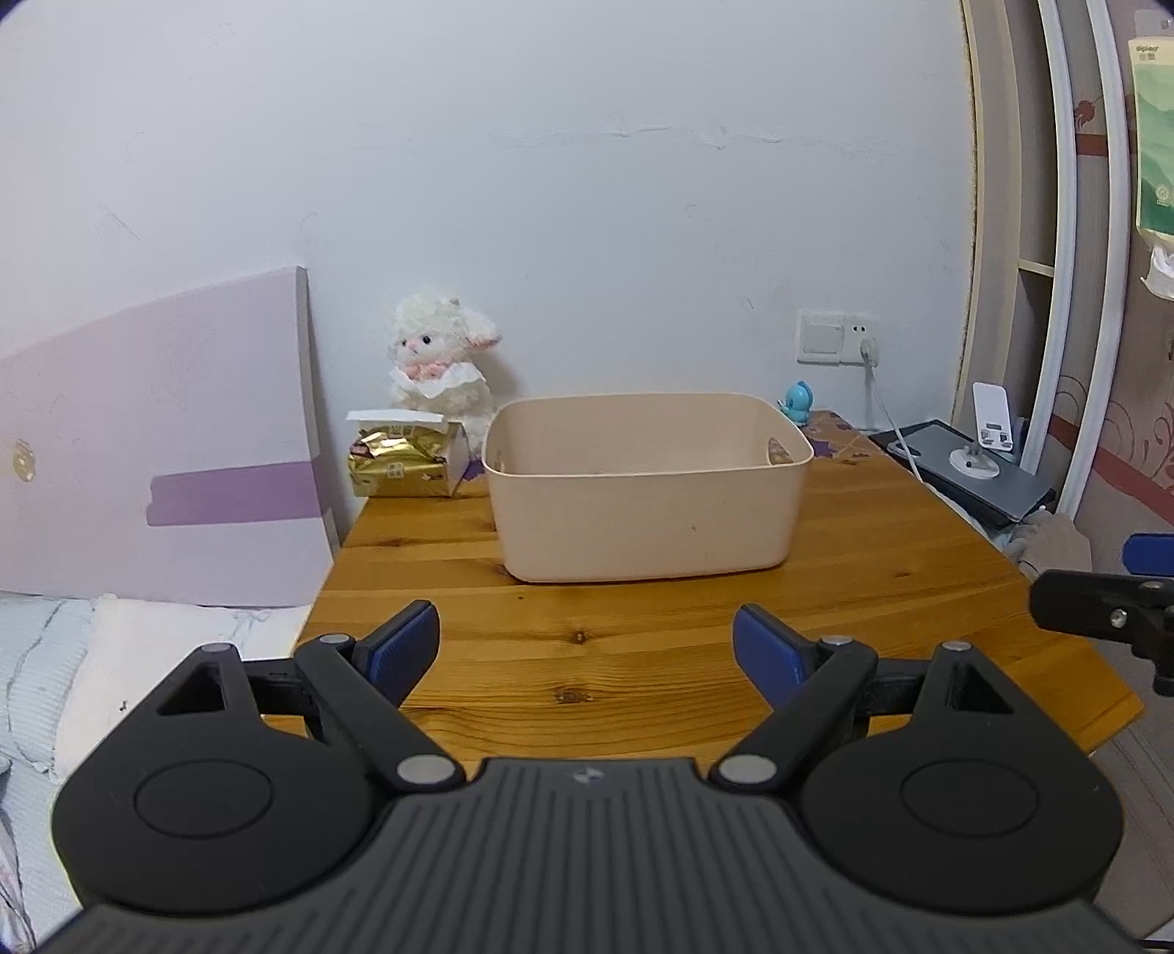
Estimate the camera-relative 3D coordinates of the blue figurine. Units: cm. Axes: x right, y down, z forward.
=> (33.1, -12.5, 80.5)
